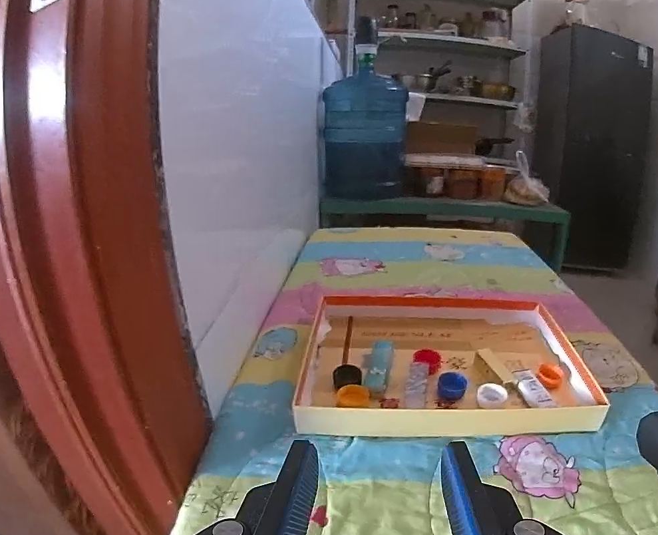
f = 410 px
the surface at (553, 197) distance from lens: 204.4 cm
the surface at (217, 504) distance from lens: 27.3 cm
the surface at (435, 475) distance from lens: 29.2 cm
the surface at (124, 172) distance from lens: 24.6 cm
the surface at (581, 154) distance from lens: 189.8 cm
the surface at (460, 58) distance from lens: 224.1 cm
